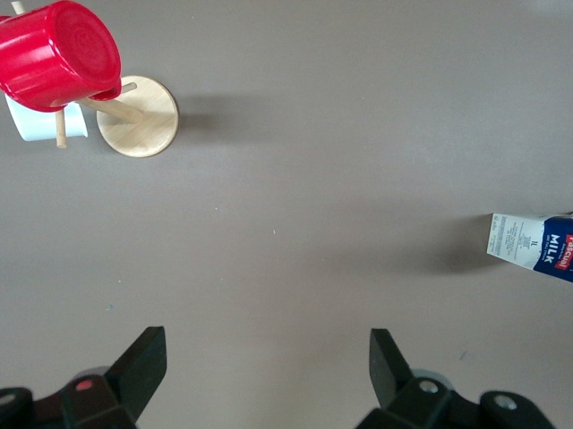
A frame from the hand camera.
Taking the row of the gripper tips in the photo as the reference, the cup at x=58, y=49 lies above it.
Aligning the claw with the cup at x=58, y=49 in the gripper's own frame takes 6.2 inches to the left and 7.0 inches up.
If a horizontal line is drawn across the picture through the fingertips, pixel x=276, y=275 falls above it.
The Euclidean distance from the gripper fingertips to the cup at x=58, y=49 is 10.2 inches.
